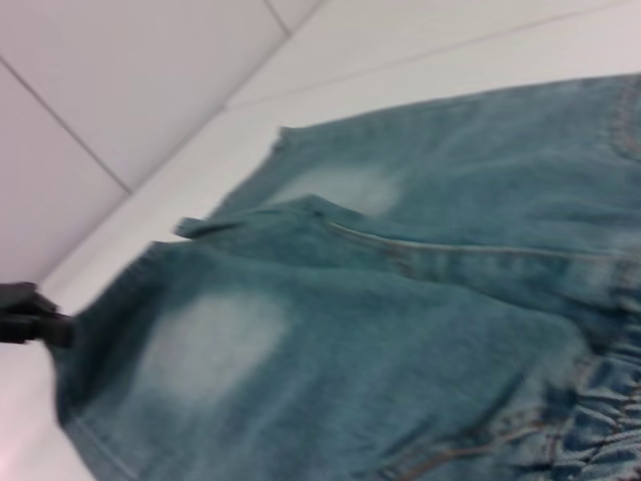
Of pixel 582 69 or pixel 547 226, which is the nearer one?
pixel 547 226

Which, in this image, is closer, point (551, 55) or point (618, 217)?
point (618, 217)

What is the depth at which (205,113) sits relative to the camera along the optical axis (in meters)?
0.944

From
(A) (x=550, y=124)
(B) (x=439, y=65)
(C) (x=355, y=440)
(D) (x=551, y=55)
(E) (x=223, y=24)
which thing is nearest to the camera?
(C) (x=355, y=440)

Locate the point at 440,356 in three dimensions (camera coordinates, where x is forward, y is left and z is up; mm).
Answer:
(290, -54, -55)

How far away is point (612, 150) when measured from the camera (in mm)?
328

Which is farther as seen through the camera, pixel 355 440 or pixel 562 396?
pixel 355 440

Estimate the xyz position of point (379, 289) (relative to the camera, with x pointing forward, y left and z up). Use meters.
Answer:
(0.354, -0.031, -0.028)

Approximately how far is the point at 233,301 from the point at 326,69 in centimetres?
42.3

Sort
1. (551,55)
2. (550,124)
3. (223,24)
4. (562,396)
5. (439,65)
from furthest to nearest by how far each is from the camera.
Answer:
(223,24)
(439,65)
(551,55)
(550,124)
(562,396)

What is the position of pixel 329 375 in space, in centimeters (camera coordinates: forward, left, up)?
(32.8, -0.1, -7.2)

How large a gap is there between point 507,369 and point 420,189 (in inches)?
7.02

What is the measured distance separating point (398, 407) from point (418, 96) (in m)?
0.336

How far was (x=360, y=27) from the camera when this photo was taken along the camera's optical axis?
2.722 feet

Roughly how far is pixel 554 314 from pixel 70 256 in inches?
28.09

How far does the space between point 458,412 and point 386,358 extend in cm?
5.8

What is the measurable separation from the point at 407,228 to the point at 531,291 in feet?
0.370

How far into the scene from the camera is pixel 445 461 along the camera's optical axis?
0.247 m

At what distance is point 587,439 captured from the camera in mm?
220

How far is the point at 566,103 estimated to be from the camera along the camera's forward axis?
1.281 feet

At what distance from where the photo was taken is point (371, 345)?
32.5 centimetres

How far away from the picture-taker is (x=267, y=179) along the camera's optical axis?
599 mm

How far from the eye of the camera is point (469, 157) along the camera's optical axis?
1.344ft
